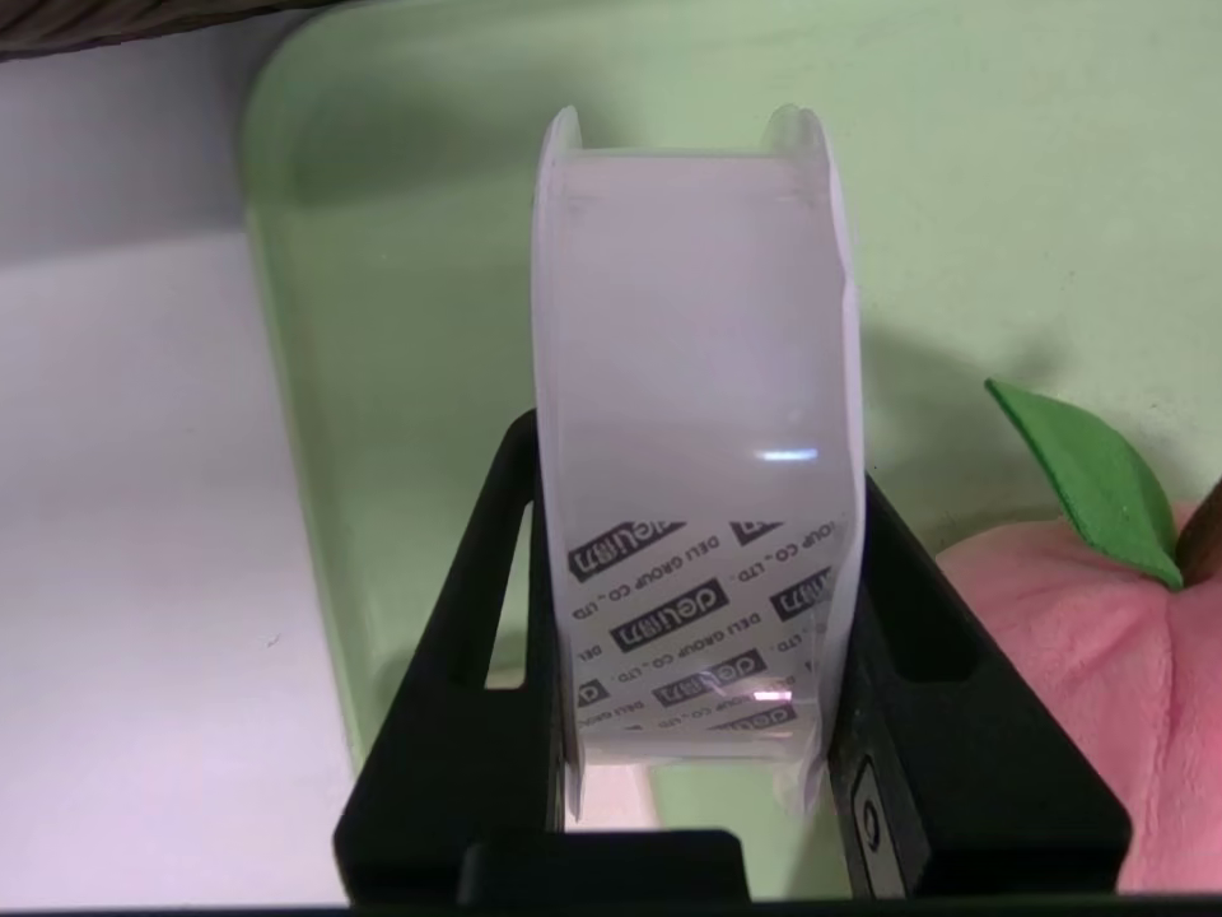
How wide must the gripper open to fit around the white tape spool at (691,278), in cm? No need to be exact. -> To fit around the white tape spool at (691,278), the fingers should spread 5 centimeters.
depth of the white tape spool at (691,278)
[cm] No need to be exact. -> The white tape spool at (691,278) has a depth from the camera of 13 centimeters.
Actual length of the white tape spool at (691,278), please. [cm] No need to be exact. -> Based on the photo, the length of the white tape spool at (691,278) is estimated at 11 centimeters.
